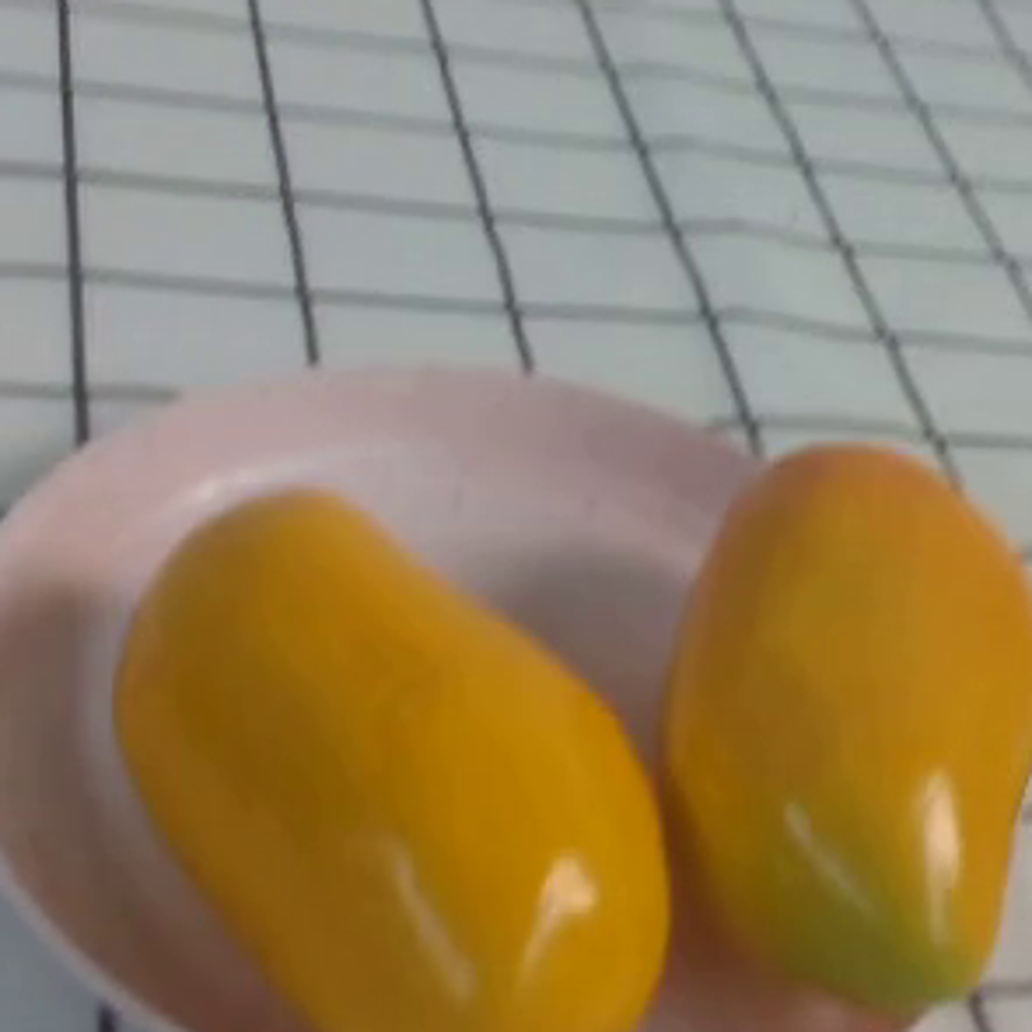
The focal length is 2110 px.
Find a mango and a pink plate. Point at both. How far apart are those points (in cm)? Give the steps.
Mango: at (407, 806), depth ~ 30.3 cm
Pink plate: at (568, 505), depth ~ 43.4 cm
Offset across the image ~ 4.3 cm
Depth offset = 43.4 - 30.3 = 13.1 cm
Distance = sqrt(offset across the image**2 + depth offset**2) = sqrt(4.3**2 + 13.1**2) = 13.8 cm
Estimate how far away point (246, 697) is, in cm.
31.9
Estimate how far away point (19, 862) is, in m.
0.32
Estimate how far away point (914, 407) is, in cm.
49.4
